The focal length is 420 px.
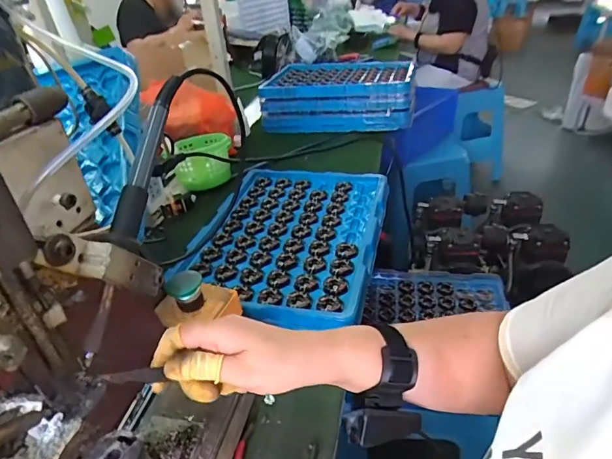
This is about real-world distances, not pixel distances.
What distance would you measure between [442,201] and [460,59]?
1.231m

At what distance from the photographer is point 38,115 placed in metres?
0.222

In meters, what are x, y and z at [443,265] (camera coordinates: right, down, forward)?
(0.326, 0.086, 0.997)

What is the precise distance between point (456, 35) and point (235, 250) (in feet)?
5.432

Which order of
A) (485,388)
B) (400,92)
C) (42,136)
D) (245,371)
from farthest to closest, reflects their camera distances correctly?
1. (400,92)
2. (485,388)
3. (245,371)
4. (42,136)

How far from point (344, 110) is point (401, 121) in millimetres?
138

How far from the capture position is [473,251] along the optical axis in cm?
95.1

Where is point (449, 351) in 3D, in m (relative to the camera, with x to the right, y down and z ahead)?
(0.129, 0.110, 0.379)

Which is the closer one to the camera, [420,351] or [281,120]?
[420,351]

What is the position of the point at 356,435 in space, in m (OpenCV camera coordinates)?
(0.041, 0.167, 0.342)

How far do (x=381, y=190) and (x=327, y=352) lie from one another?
433mm

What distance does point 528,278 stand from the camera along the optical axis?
97.2cm

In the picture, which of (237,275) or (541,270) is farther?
(541,270)

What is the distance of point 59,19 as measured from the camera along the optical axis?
20.42 inches

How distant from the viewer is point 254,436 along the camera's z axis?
1.311 feet

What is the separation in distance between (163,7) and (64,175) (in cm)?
258.6

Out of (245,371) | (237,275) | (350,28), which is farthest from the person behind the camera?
(350,28)

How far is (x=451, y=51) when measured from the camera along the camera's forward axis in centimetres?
196.1

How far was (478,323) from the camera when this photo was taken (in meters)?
0.402

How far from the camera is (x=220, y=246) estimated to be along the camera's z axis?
2.117 ft

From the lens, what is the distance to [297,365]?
0.321 meters

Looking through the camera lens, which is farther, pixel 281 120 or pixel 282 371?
pixel 281 120

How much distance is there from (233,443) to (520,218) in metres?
0.949
